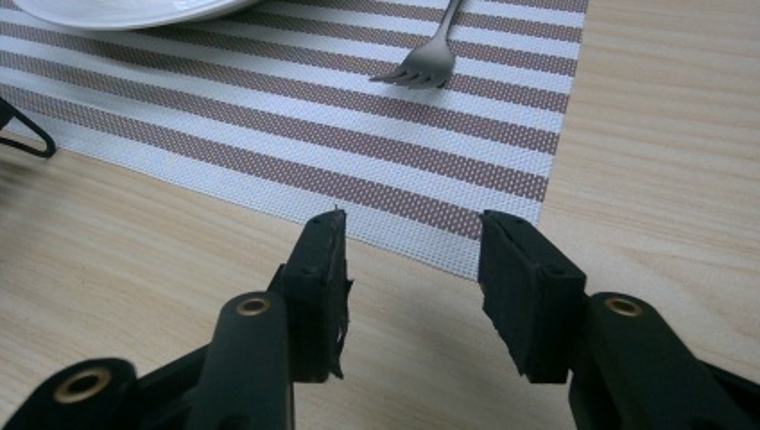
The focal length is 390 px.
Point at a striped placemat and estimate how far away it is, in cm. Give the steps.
Location: (230, 103)
Opposite edges: (56, 138), (558, 138)
Size in the image = 558 − 56 = 502 px
True size ≈ 23.6 cm
Depth = focal length × true size ÷ size in the image = 390 × 23.6 ÷ 502 = 18.3 cm
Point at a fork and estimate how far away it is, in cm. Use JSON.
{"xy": [423, 72], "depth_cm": 17.8}
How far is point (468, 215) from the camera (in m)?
0.146
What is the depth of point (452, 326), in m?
0.127
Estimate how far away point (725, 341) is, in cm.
11.6
